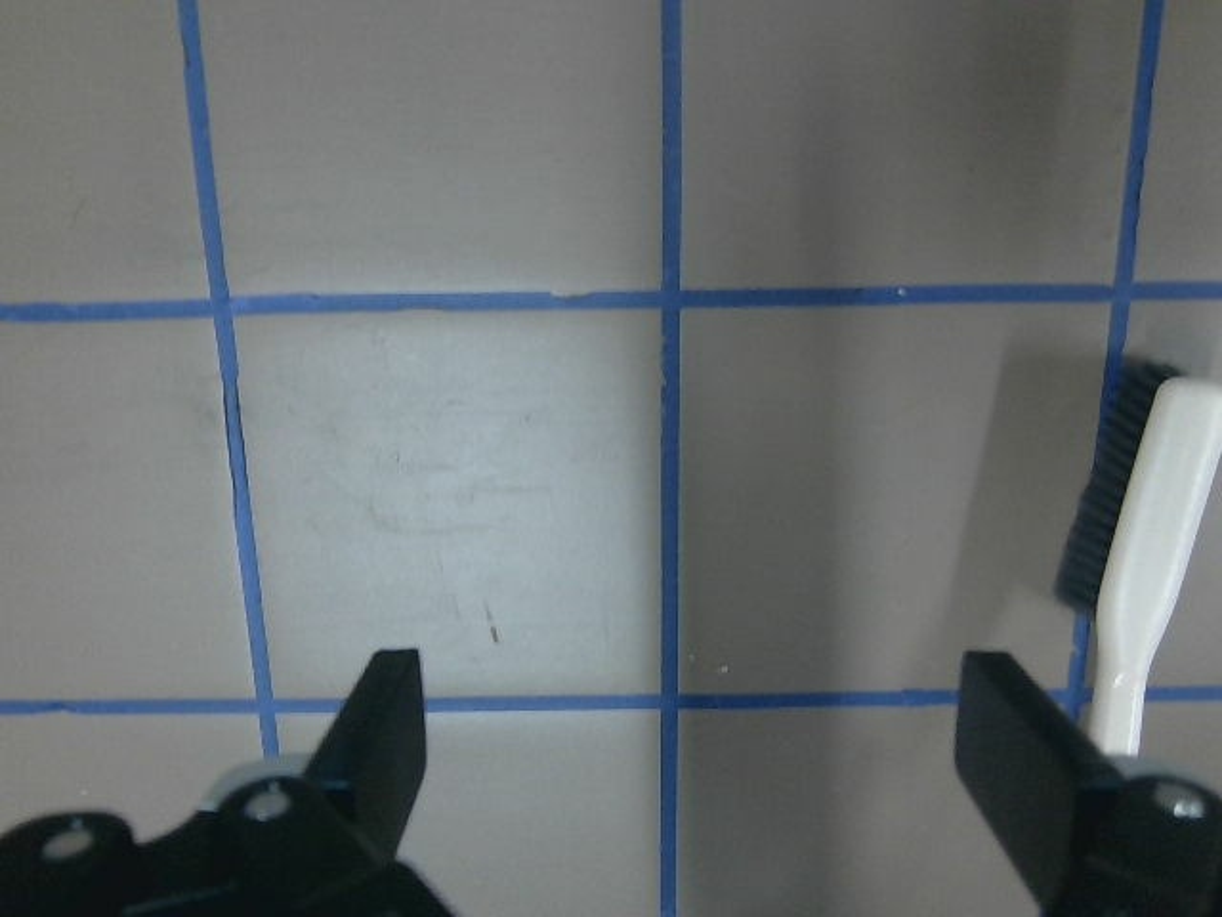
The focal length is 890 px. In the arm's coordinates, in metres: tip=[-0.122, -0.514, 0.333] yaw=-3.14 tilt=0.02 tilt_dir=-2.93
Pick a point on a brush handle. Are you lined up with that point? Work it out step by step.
Brush handle: at (1180, 440)
Going straight down, the gripper lands at: (647, 404)
Error right in the picture ≈ 0.256 m
Error up in the picture ≈ -0.013 m
Picture right, in the arm's axes = (cos(yaw), sin(yaw)) = (cos(-3.14), sin(-3.14)) = (-1.000, -0.002)
Picture up, in the arm's axes = (-sin(yaw), cos(yaw)) = (0.002, -1.000)
Move = error right · picture right + error up · picture up = 0.256 · (-1.000, -0.002) + (-0.013) · (0.002, -1.000) = (-0.256, 0.012) m
Goal = tip + move = (-0.122, -0.514) + (-0.256, 0.012) = (-0.378, -0.502) m
Distance to move = √((-0.256)² + 0.012²) = 0.256 m
Lined up (within 0.02 m)? 0.256 ≥ 0.02, so no
